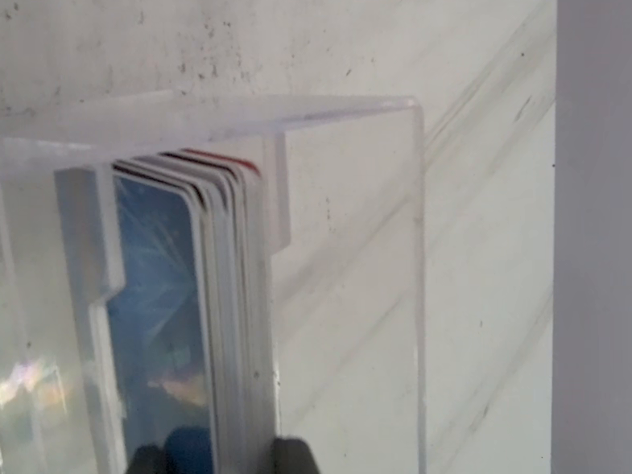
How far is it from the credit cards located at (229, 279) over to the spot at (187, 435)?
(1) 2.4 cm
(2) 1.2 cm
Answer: 1
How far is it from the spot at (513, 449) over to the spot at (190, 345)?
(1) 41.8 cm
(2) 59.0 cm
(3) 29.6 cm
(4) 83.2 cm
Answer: 3
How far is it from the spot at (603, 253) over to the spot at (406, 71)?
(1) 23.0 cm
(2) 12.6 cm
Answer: 1
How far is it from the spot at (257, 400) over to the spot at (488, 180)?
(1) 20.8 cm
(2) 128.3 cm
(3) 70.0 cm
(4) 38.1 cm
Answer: 1
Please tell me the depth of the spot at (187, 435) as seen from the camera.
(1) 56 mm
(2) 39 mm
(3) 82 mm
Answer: 3
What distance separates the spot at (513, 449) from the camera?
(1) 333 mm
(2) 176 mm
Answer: 1
